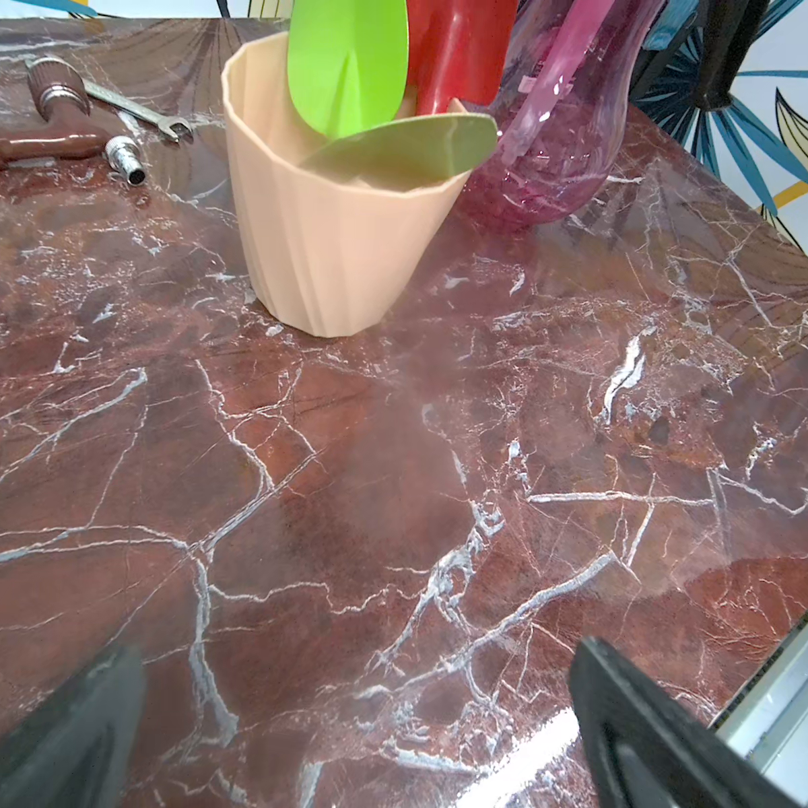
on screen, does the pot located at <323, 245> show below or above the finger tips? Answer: Above.
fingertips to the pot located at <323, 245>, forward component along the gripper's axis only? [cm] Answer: About 18.0 centimetres.
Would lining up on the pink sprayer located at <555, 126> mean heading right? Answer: Yes.
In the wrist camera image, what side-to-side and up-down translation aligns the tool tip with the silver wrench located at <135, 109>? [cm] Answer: Left 18.5 centimetres / up 12.3 centimetres.
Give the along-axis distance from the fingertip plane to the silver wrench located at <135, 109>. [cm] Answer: About 38.7 centimetres.
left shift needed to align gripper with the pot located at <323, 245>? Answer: Yes.
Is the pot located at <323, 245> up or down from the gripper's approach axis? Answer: Up.
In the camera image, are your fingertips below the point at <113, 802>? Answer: No.
